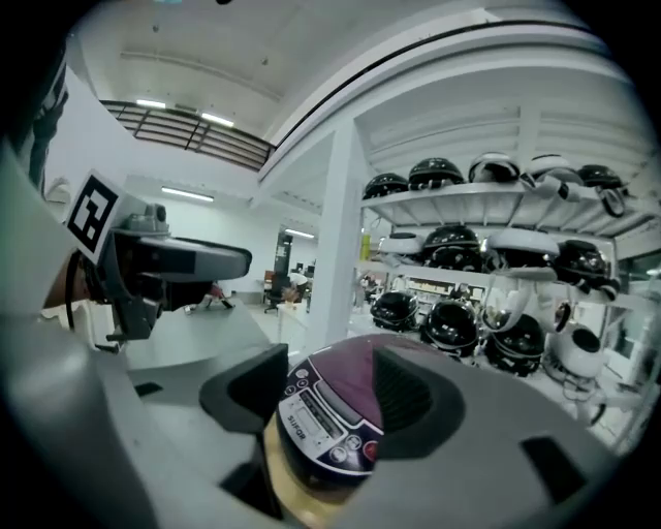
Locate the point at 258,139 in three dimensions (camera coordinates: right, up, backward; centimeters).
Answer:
(-160.6, 279.0, -268.6)

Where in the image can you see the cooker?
[325, 419]

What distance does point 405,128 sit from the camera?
1.205 m

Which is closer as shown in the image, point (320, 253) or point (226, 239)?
point (320, 253)

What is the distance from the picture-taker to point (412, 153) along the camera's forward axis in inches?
60.15

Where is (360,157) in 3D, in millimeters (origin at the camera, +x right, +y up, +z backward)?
(231, 865, -1076)

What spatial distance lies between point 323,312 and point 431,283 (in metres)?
5.191

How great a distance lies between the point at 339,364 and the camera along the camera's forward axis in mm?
234

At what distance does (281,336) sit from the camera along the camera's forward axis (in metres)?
2.065

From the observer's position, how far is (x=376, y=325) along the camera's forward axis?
1005 mm

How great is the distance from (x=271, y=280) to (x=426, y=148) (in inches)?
169.86

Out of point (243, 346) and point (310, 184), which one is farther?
point (310, 184)

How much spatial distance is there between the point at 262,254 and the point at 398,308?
163.07 inches

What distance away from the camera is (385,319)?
3.126ft

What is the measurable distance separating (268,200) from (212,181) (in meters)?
1.301

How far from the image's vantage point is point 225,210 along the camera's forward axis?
354.0 centimetres

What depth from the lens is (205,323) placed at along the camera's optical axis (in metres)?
1.864

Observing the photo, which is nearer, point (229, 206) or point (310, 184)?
point (310, 184)
